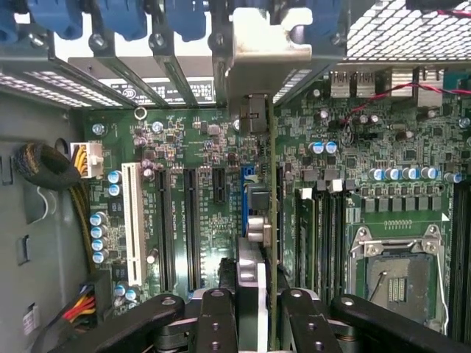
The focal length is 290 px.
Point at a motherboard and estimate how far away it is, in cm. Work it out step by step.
Position in the image: (366, 178)
Edges: (90, 189), (452, 208)
Span in the image = √((452 - 90)² + (208 - 189)²) = 362 px
Real span ≈ 27.4 cm
Depth = focal length × real span / span in the image = 290 × 27.4 / 362 = 22.0 cm
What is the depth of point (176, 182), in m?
0.211
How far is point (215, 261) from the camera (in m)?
0.216
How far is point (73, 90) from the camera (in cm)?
14.7
